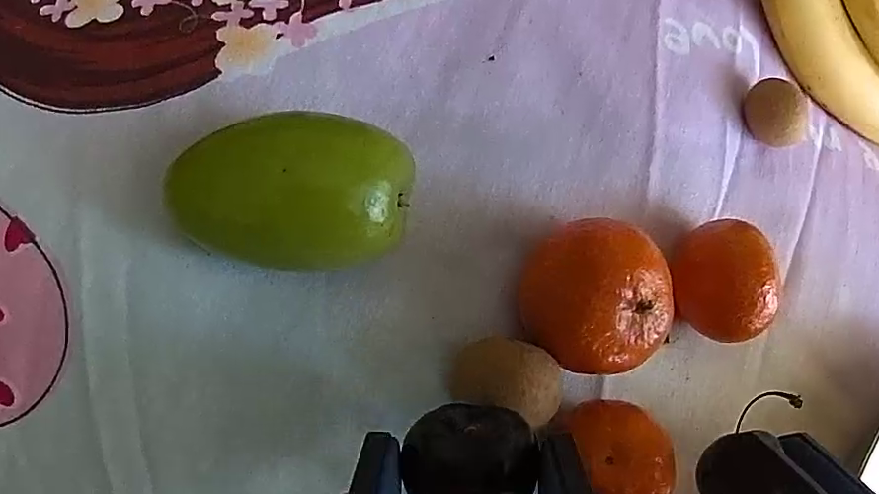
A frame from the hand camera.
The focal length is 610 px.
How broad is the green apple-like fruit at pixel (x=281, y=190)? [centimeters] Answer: 3 cm
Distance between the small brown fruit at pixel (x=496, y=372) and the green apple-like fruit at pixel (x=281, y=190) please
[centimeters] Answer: 6 cm
